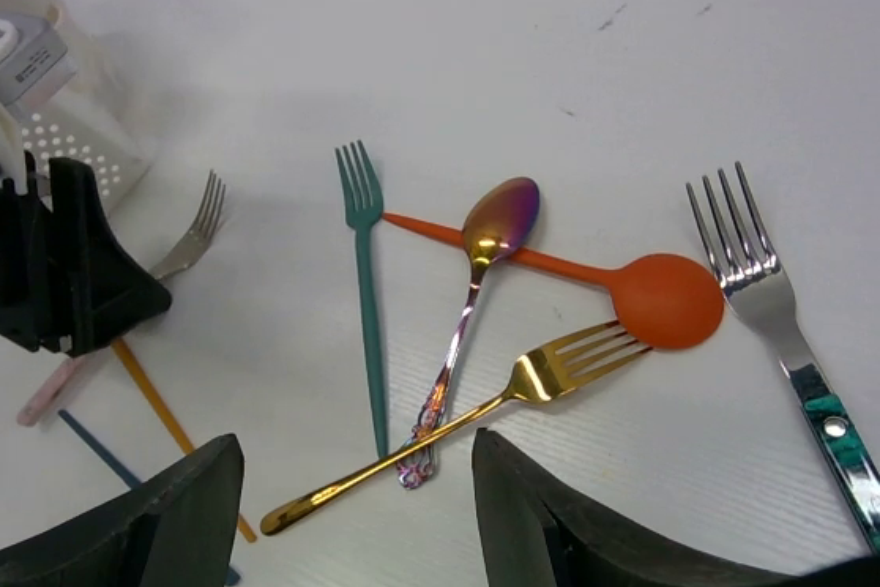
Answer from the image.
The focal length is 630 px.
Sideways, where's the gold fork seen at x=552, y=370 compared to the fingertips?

right by 8.0 cm

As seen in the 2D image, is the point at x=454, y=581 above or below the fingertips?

below

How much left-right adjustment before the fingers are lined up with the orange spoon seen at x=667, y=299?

right by 12.7 cm

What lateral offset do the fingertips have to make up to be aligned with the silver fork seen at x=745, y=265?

right by 15.7 cm

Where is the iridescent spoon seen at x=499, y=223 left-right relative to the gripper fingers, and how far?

right by 6.3 cm

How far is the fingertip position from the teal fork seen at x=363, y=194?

23.1 cm

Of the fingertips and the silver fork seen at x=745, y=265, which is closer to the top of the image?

the silver fork seen at x=745, y=265

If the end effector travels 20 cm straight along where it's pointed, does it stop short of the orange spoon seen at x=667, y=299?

no

